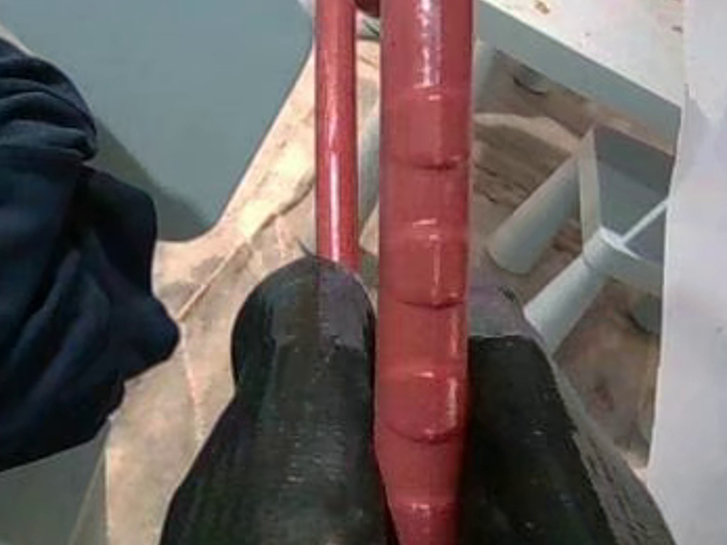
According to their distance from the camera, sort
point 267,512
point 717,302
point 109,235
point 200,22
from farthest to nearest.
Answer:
point 200,22, point 109,235, point 717,302, point 267,512

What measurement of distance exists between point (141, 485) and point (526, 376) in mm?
871

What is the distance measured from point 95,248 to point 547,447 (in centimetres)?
27.5

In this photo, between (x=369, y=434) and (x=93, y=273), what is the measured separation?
0.857 ft

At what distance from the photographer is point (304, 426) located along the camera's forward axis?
0.203 ft

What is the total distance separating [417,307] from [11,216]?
0.244 meters

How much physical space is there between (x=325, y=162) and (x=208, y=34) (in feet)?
1.132

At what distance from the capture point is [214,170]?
46.5 cm

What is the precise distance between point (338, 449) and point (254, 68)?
15.47 inches

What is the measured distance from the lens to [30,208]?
0.919 ft

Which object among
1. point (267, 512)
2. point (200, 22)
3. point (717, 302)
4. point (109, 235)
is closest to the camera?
point (267, 512)

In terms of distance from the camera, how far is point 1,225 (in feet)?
0.884

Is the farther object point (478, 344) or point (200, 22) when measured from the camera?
point (200, 22)

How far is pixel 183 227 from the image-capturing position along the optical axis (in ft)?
1.595

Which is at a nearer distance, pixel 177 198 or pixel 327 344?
pixel 327 344

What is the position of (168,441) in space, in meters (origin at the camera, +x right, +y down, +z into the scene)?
(-0.213, 0.185, 0.913)

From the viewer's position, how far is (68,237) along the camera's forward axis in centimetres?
29.8

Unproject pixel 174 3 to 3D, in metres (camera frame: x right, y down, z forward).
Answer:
(-0.095, -0.135, 0.412)

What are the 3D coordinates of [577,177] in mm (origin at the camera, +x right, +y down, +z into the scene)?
(296, -133, 1182)

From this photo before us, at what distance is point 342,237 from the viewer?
0.308ft

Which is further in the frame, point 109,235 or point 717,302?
point 109,235

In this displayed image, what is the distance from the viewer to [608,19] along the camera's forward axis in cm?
100.6

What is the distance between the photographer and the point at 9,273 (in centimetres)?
26.8
